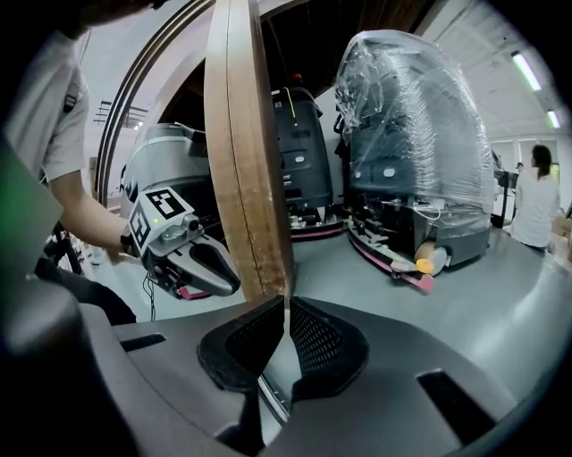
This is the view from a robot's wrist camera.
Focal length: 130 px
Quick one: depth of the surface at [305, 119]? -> about 27.6 inches
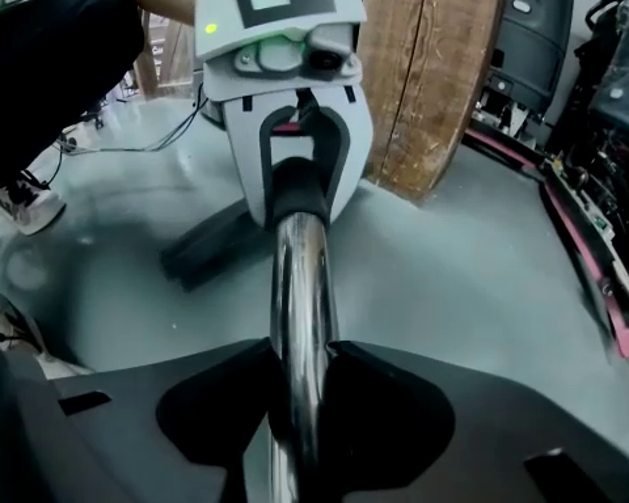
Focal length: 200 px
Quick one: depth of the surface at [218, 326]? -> about 6.0 inches
